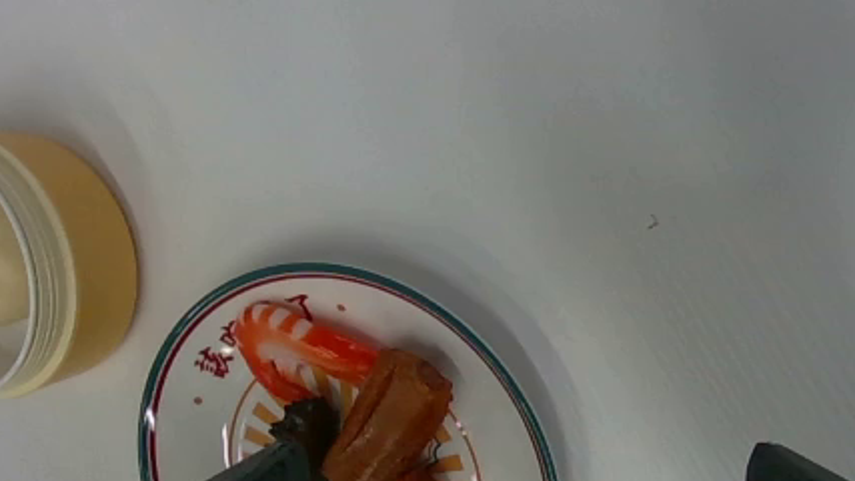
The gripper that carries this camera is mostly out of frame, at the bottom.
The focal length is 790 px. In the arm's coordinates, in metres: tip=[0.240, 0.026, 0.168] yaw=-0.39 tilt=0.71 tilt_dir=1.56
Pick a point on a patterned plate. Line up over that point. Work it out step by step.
Patterned plate: at (207, 411)
Where the gripper would land: (659, 322)
Gap right in the picture: about -0.203 m
Gap up in the picture: about -0.048 m
Picture right, in the arm's axes = (cos(yaw), sin(yaw)) = (cos(-0.39), sin(-0.39)) = (0.925, -0.380)
Picture up, in the arm's axes = (-sin(yaw), cos(yaw)) = (0.380, 0.925)
Move = gap right * picture right + gap up * picture up = -0.203 * (0.925, -0.380) + (-0.048) * (0.380, 0.925) = (-0.206, 0.033) m
Target = tip + move = (0.240, 0.026) + (-0.206, 0.033) = (0.034, 0.059) m
Length of the move = sqrt((-0.206)^2 + 0.033^2) = 0.209 m
Already lined up (within 0.02 m)? 0.209 >= 0.02, so no
